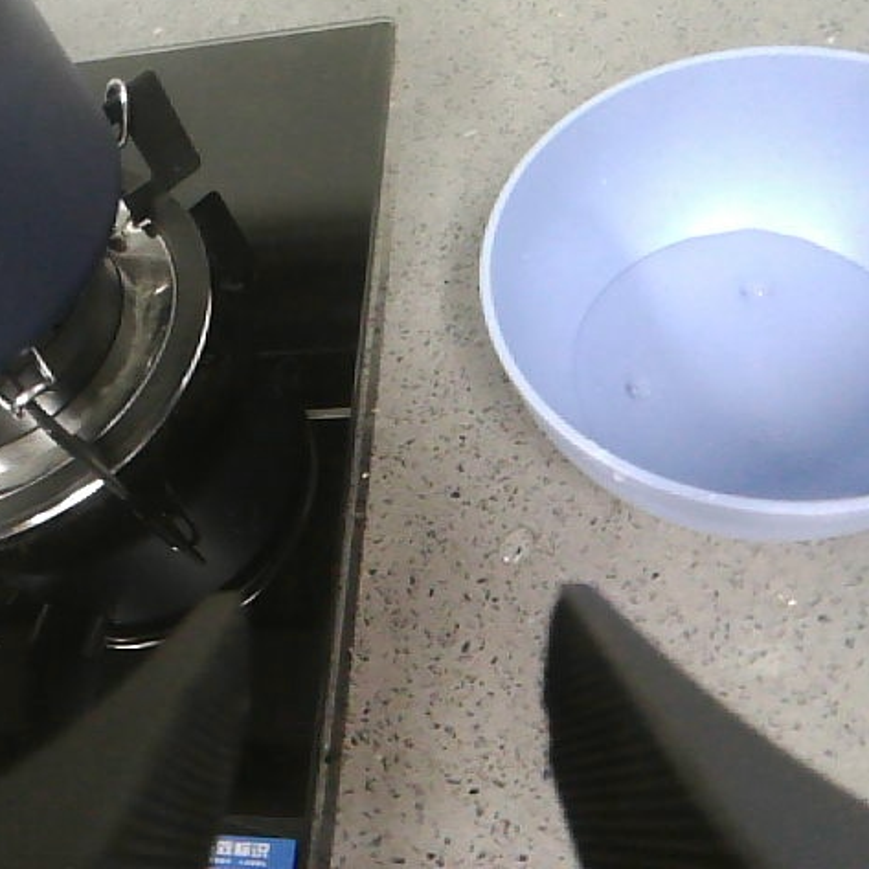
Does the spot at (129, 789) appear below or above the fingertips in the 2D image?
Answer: below
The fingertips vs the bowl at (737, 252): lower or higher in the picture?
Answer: lower
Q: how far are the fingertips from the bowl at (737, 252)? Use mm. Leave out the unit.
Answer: 232
